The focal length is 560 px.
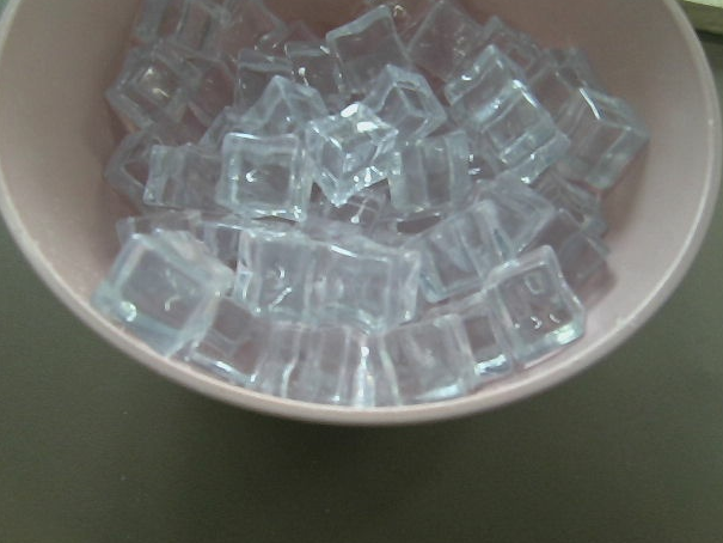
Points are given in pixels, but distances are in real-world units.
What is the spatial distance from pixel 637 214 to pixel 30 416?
0.727ft

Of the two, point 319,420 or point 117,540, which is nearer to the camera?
point 319,420

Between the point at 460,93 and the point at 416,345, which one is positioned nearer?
the point at 416,345

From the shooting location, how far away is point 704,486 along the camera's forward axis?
0.211m

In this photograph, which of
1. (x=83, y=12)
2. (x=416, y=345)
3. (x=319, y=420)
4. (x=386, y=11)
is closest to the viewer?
(x=319, y=420)

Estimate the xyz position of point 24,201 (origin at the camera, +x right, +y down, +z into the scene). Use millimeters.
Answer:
(-84, -17, 138)

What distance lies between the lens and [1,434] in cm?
20.1

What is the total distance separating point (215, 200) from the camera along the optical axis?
17.2cm

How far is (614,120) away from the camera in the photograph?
17.7 centimetres

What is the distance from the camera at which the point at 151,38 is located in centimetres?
19.6

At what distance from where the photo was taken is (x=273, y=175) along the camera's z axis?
173 mm

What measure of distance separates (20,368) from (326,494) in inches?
4.94

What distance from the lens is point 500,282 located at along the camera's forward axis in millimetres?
152

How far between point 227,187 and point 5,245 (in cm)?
12.2

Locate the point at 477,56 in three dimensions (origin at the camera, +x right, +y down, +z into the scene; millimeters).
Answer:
(43, -79, 205)

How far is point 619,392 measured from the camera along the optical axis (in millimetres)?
223

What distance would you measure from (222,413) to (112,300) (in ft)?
0.316

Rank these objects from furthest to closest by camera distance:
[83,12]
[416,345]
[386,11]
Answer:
[386,11] > [83,12] > [416,345]

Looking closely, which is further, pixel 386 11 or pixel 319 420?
pixel 386 11

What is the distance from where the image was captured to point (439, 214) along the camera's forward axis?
18.1 centimetres

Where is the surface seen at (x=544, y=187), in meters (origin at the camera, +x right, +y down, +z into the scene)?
(0.060, -0.028, 0.183)

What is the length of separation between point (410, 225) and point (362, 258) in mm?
37

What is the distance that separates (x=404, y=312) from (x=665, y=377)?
13.7 centimetres
